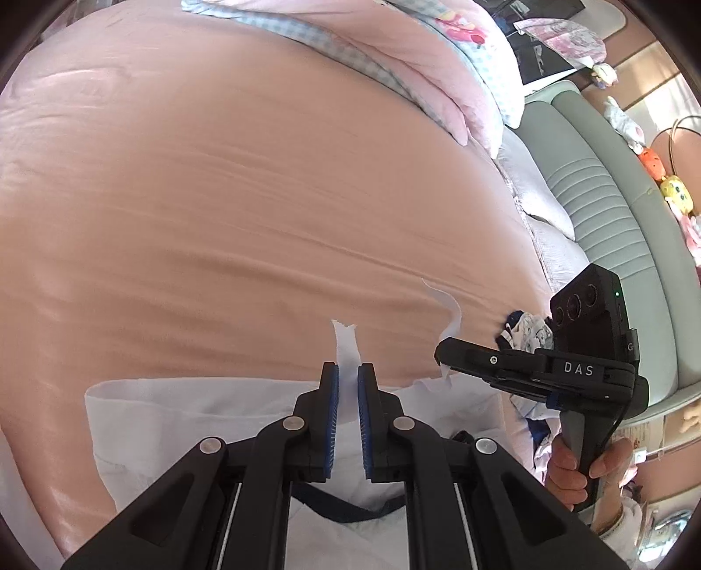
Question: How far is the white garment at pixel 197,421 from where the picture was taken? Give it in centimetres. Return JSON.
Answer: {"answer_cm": 12.2}

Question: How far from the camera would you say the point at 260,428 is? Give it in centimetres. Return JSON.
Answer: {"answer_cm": 13.9}

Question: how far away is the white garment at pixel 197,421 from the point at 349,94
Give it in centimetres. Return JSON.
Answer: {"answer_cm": 49.7}

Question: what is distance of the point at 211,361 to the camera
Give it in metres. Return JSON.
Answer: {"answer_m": 0.143}

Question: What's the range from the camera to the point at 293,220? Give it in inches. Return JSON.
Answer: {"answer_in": 8.4}

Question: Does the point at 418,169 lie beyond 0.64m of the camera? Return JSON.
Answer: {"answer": false}

